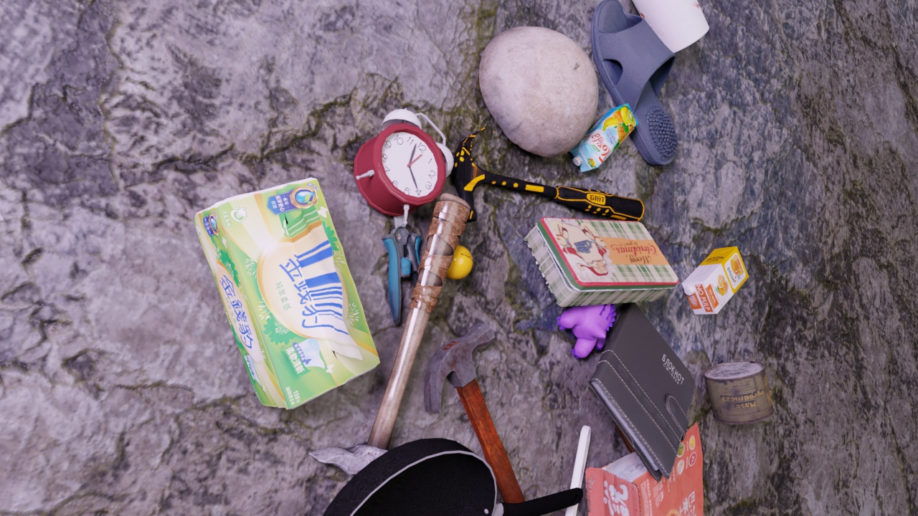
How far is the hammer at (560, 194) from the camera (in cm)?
87.2
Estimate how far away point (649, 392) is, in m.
0.86
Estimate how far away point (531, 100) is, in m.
0.80
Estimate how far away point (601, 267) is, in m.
0.84
